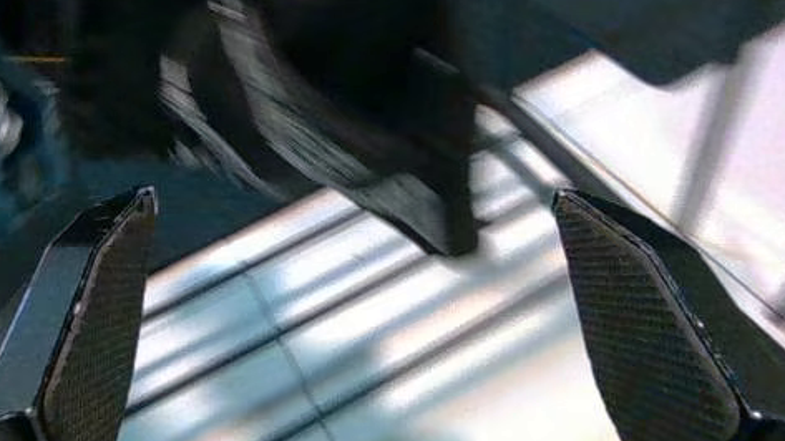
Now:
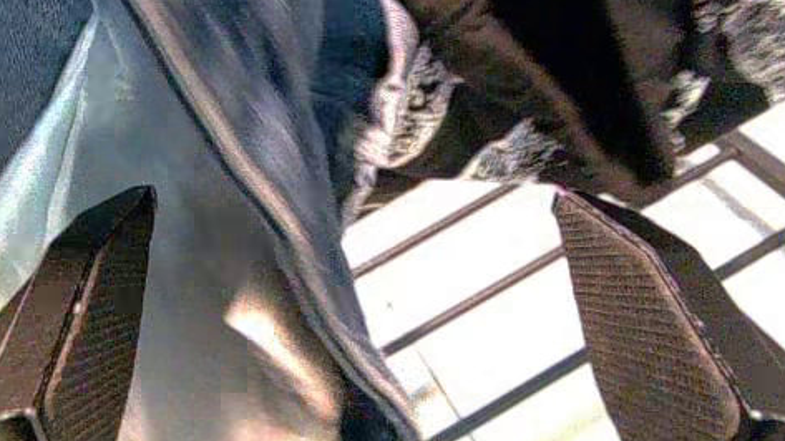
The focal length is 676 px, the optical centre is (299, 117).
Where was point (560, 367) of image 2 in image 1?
[409, 368]
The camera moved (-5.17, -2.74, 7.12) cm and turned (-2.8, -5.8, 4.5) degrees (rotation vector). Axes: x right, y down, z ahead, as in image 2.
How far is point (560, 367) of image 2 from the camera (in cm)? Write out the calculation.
In image 1: (409, 368)
Lens distortion: small
Corrected for the turn = (409, 368) rotated by (2.8, 5.8, -4.5) degrees = (497, 324)
Parallax in x = 497 - 560 = -63 px
Pixels from centre = 497 - 299 = 198 px
Depth = (focal length · move right - pixels from centre · move ahead) / parallax = (676 · (-5.17) - 198 · 7.12) / (-63) = (-3494.92 - 1409.76) / (-63) = -4904.68 / (-63) = 77.9 cm
